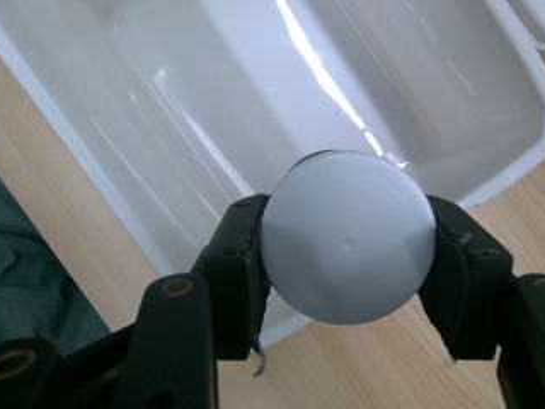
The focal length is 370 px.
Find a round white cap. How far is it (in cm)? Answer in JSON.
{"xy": [348, 218], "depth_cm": 8.3}
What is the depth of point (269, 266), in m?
0.085
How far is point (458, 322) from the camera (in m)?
0.074
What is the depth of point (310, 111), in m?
0.270
